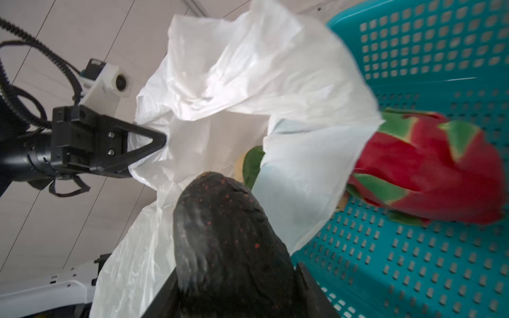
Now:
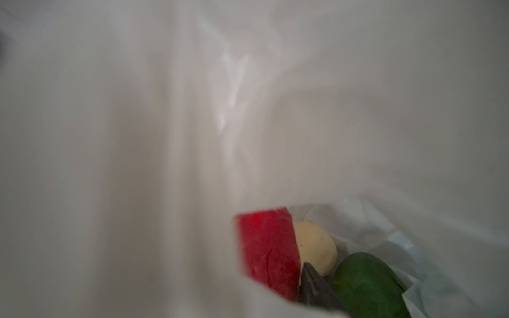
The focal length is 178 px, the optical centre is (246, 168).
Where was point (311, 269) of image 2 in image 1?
on the gripper
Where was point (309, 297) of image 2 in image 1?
on the gripper
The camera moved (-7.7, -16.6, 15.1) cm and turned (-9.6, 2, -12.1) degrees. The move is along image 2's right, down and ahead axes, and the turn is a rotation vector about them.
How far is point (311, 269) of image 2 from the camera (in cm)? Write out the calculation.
Same point in image 1: it moves with the camera, so can't triangulate
Depth ≈ 8.8 cm
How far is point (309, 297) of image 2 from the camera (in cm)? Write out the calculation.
Same point in image 1: it moves with the camera, so can't triangulate
Depth ≈ 8.1 cm
